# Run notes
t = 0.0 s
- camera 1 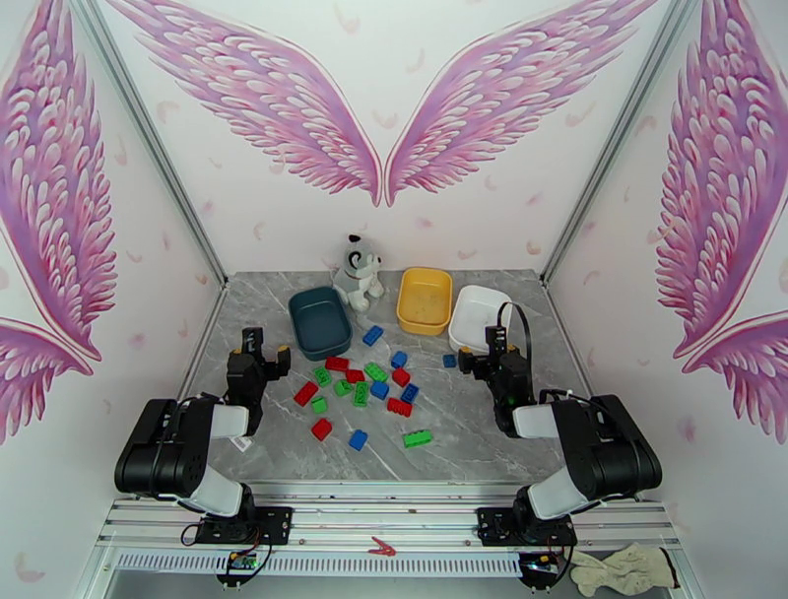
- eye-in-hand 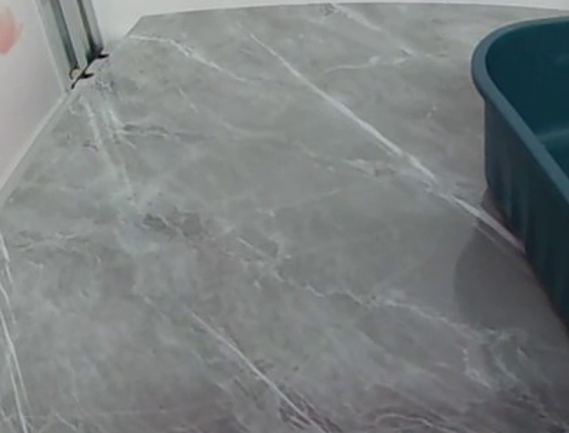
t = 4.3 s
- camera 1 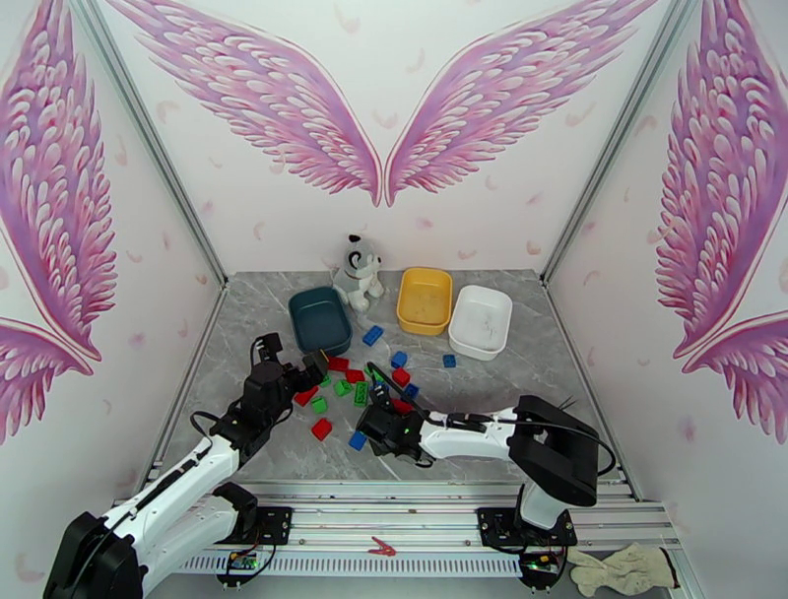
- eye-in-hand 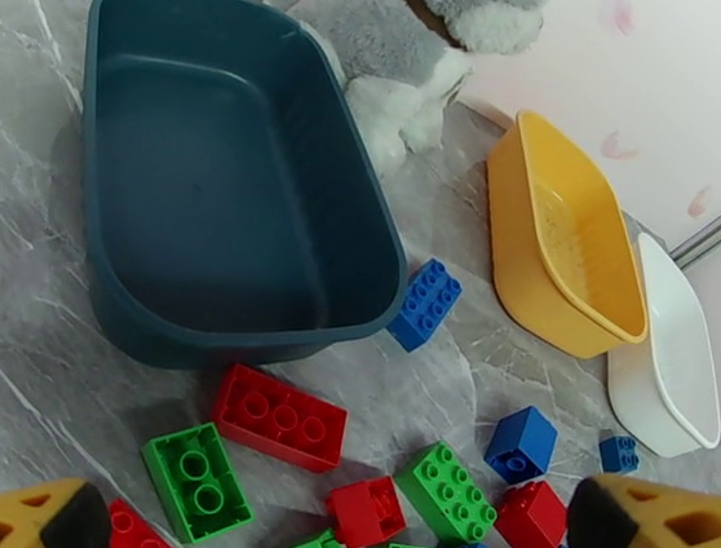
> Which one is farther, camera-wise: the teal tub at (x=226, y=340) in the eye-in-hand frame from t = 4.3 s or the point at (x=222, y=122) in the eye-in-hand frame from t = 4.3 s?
The point at (x=222, y=122) in the eye-in-hand frame from t = 4.3 s
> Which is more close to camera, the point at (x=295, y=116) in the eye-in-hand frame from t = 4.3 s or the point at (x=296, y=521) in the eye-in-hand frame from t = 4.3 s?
The point at (x=296, y=521) in the eye-in-hand frame from t = 4.3 s
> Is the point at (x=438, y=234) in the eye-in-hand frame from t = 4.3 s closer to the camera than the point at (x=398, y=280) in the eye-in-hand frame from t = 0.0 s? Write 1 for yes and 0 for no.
0
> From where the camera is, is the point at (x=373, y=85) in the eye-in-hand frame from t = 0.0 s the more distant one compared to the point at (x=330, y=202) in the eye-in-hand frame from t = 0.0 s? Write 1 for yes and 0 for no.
1
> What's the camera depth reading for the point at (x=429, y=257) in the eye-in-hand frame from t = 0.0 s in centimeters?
24.2 cm
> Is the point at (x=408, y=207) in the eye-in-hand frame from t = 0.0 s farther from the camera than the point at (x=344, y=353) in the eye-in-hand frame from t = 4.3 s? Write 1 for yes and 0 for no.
0
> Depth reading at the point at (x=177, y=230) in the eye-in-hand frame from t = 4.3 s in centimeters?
29.1 cm
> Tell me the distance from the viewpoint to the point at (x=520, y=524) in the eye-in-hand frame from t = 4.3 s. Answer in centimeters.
30.3 cm
